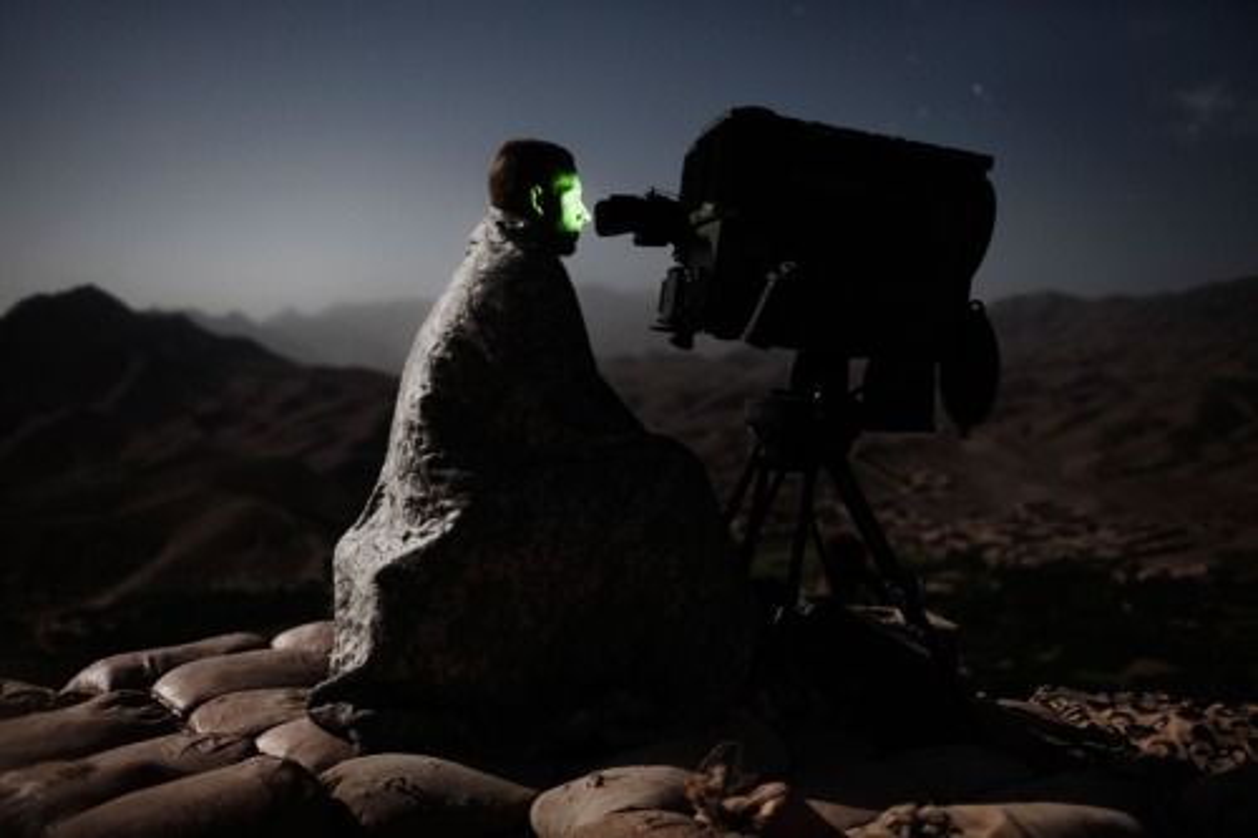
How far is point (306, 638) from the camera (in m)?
4.549
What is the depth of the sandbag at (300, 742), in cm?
313.5
